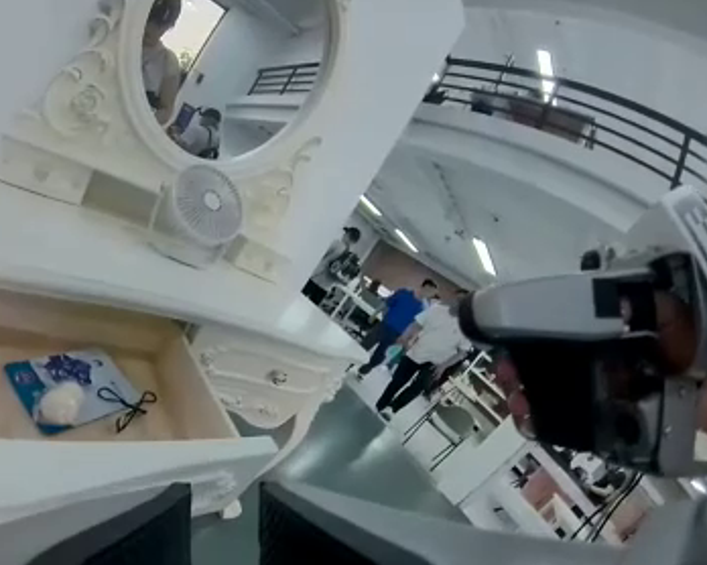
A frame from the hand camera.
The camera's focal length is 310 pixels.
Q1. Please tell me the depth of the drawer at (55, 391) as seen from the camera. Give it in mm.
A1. 194

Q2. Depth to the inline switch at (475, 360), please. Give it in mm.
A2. No inline switch in this image.

